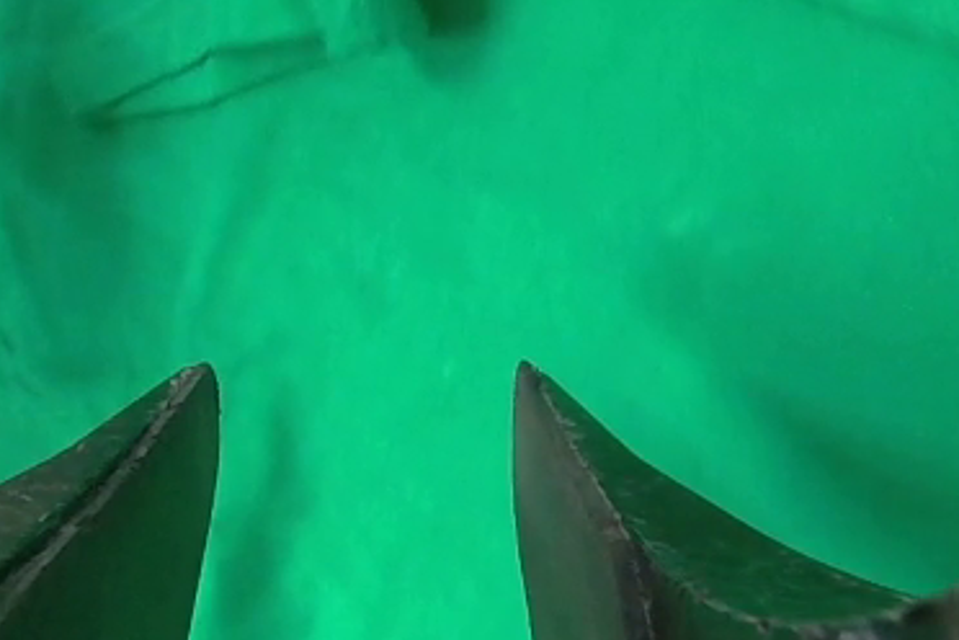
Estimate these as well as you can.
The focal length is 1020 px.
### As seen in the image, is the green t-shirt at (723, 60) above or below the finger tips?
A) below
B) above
B

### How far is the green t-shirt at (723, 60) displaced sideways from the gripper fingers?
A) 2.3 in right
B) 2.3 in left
A

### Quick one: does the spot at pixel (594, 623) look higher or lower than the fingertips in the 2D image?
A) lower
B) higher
A

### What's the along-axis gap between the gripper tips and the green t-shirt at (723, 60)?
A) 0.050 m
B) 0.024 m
A

